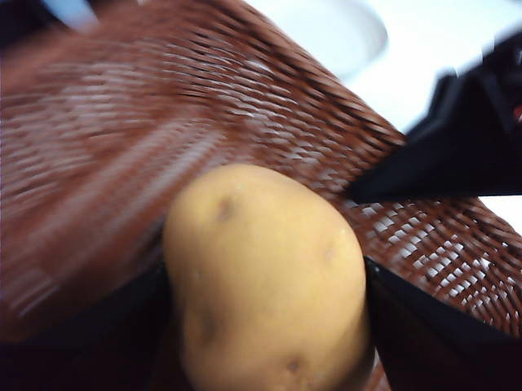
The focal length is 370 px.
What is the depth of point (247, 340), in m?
0.088
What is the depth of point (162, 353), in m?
0.121
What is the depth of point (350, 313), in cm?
9.9
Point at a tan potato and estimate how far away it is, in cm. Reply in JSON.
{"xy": [269, 278], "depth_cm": 9.1}
